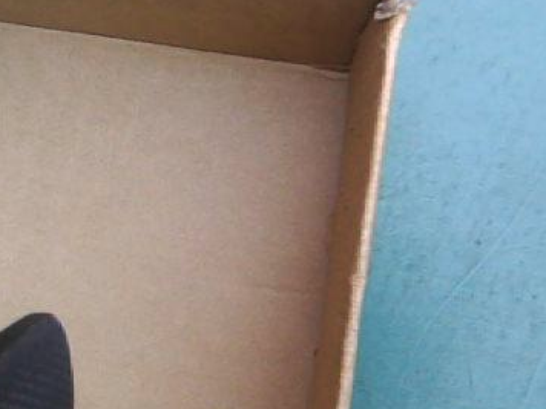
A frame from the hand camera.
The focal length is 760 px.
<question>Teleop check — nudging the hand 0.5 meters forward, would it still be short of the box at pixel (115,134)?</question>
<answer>No</answer>
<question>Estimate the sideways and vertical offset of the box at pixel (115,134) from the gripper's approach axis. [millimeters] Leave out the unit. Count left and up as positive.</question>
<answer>+88, -23</answer>
